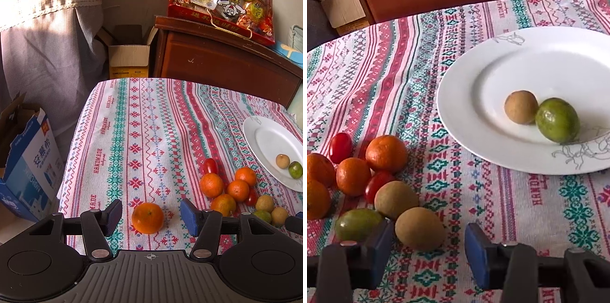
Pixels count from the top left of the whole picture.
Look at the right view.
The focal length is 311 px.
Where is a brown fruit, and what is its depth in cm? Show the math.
Pixel: (520, 107)
Edge pixels: (516, 123), (525, 90)
Size in pixels = √((525 - 516)² + (123 - 90)²) = 34 px
True size ≈ 2.5 cm
Depth = focal length × true size / size in pixels = 311 × 2.5 / 34 = 22.9 cm
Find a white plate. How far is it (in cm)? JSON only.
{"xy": [554, 60], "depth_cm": 27.7}
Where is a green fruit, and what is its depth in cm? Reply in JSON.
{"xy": [557, 119], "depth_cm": 19.2}
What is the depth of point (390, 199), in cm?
19.7
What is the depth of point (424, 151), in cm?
24.9
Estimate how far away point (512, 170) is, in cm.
20.5
